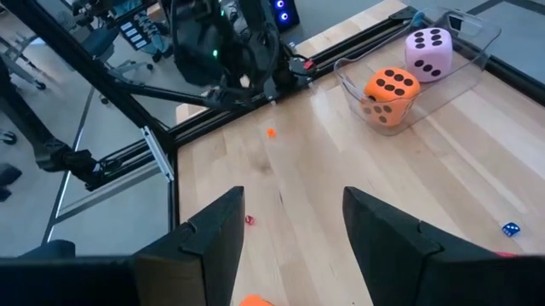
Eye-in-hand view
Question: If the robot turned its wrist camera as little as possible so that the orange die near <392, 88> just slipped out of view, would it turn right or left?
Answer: left

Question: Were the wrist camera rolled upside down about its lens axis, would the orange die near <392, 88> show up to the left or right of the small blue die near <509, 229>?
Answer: right

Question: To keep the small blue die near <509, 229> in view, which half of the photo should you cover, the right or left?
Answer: left

